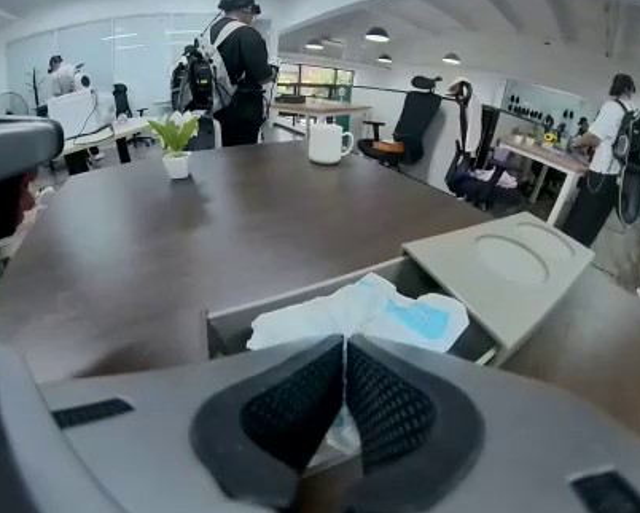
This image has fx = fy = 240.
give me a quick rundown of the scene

A gripper is reaching toward a grey container on a dark tabletop, with white and blue packaging inside. A white mug and a small potted plant sit further back on the table. Behind it is a bright, office-like room with desks, chairs and a few people, some wearing backpacks.

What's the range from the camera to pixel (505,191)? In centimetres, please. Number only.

137.2

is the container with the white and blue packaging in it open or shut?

It's open, with its lid swung off to the right side.

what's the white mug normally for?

Holding drinks like coffee or tea.

